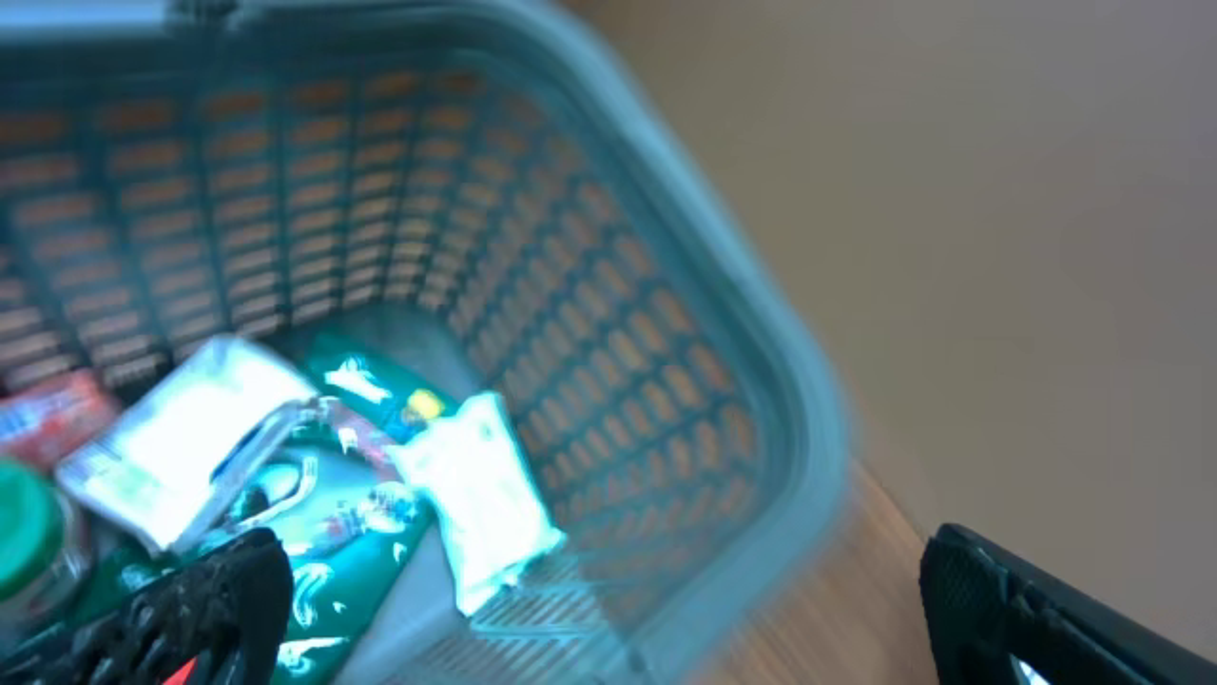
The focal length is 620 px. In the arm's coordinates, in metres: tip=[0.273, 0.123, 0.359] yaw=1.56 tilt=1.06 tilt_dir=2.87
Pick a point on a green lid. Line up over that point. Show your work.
Green lid: pixel (31, 516)
Going straight down, the gripper lands at: (362, 668)
Gap right in the image: about -0.154 m
Gap up in the image: about 0.048 m
Image right, in the arm's axes = (cos(yaw), sin(yaw)) = (cos(1.56), sin(1.56)) = (0.011, 1.000)
Image up, in the arm's axes = (-sin(yaw), cos(yaw)) = (-1.000, 0.011)
Move = gap right * image right + gap up * image up = -0.154 * (0.011, 1.000) + 0.048 * (-1.000, 0.011) = (-0.050, -0.153) m
Goal = tip + move = (0.273, 0.123) + (-0.050, -0.153) = (0.223, -0.030) m
Length of the move = sqrt((-0.050)^2 + (-0.153)^2) = 0.161 m
Lined up before moving (within 0.02 m)? 0.161 >= 0.02, so no
